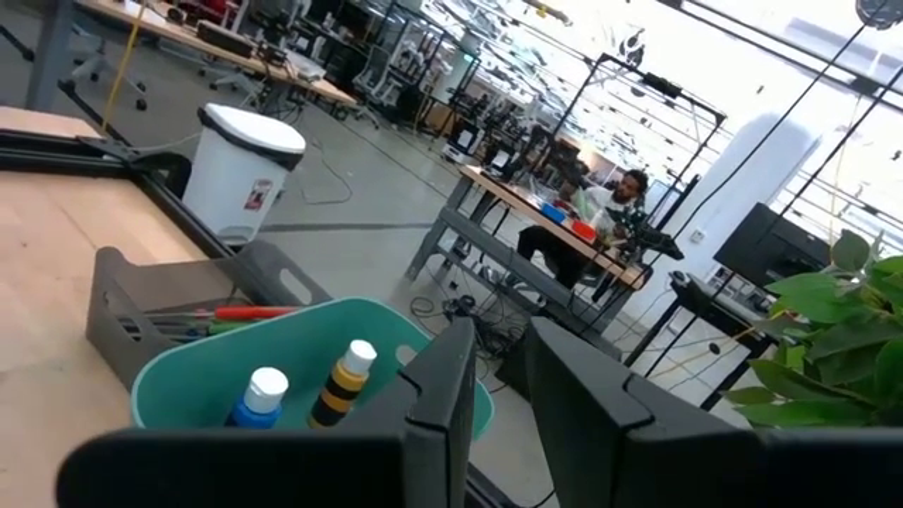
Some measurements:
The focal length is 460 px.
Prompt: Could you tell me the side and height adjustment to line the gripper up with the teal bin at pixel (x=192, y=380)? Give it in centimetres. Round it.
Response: left 19 / down 13

